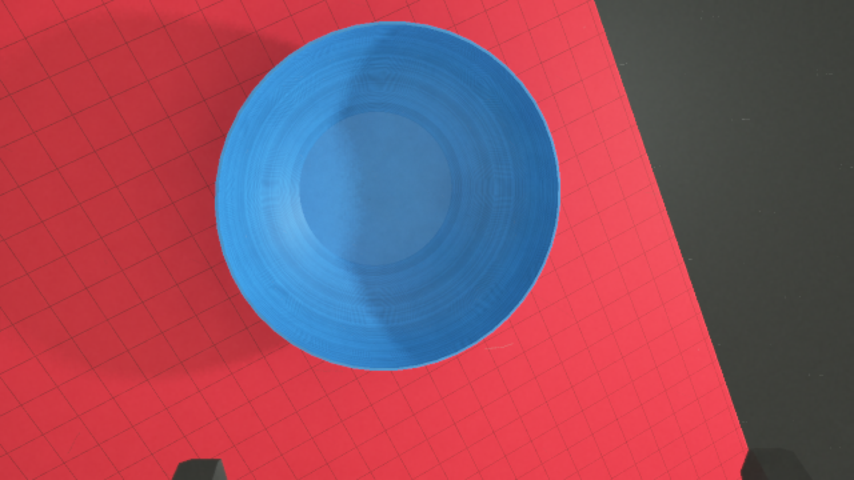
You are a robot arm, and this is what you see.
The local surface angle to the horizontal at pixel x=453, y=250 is 38°.
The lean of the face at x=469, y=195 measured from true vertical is 54°.
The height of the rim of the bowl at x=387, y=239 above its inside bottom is 75 mm.
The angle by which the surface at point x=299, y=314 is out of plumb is 30°.
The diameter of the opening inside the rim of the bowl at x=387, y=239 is 216 mm.
